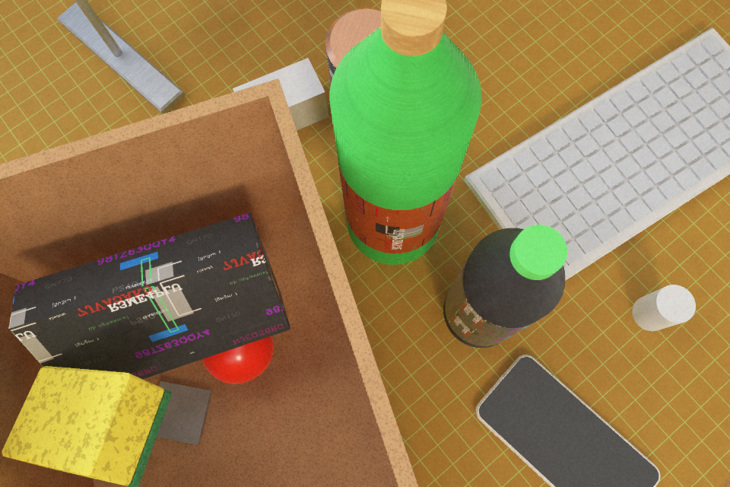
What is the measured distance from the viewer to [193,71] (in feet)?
2.050

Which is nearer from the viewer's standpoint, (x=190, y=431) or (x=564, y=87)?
(x=190, y=431)

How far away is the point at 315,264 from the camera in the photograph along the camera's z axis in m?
0.565

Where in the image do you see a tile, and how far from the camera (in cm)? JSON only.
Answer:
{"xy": [185, 413], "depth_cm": 52.4}

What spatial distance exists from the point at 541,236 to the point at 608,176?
0.842 feet

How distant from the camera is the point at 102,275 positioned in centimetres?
41.6

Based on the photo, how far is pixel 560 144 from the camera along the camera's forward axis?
1.898 ft

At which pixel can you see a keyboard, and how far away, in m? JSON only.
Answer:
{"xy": [620, 155], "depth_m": 0.575}

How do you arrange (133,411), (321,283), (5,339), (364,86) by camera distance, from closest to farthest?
(364,86)
(133,411)
(5,339)
(321,283)

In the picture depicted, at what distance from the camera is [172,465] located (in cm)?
51.9

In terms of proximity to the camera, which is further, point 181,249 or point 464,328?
point 464,328

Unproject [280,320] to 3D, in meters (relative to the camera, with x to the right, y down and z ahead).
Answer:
(-0.064, 0.059, 0.465)

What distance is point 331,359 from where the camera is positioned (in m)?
0.541

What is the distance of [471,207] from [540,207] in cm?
6.3

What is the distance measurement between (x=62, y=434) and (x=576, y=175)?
1.525ft

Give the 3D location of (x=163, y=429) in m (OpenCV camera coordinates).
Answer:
(-0.172, 0.158, 0.521)

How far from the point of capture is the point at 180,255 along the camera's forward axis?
1.375 feet

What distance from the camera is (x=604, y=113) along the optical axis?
587 mm

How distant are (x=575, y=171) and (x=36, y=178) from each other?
44.4 centimetres
